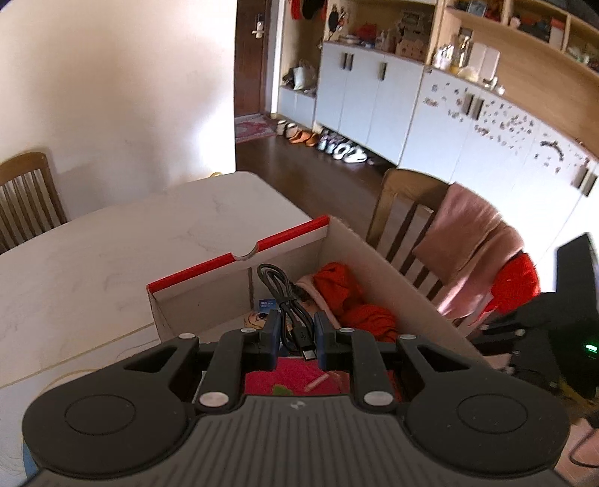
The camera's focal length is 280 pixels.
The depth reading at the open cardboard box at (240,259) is 267 mm.
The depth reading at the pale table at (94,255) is 371 mm.
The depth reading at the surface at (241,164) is 2158 mm.
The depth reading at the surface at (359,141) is 2192 mm.
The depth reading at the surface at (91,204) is 987 mm.
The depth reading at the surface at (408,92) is 1607 mm.
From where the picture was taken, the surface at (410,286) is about 251 mm away.
